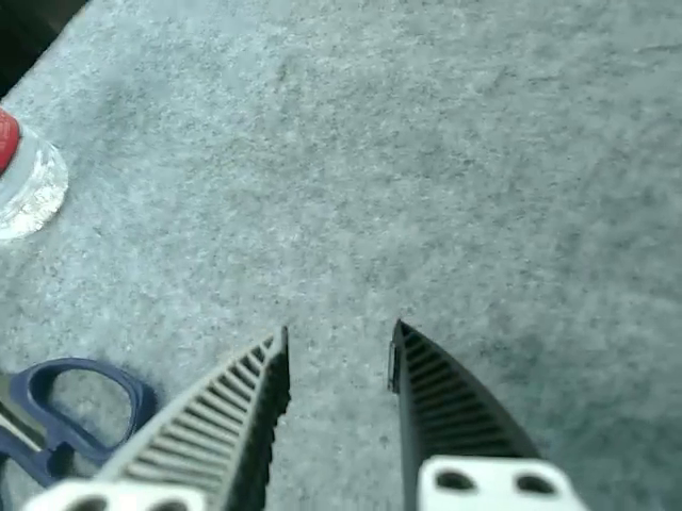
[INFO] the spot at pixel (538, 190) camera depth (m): 0.18
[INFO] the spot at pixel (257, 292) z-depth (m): 0.20
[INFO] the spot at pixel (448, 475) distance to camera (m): 0.07
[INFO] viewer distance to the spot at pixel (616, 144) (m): 0.18
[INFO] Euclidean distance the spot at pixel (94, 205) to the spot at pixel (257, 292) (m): 0.12
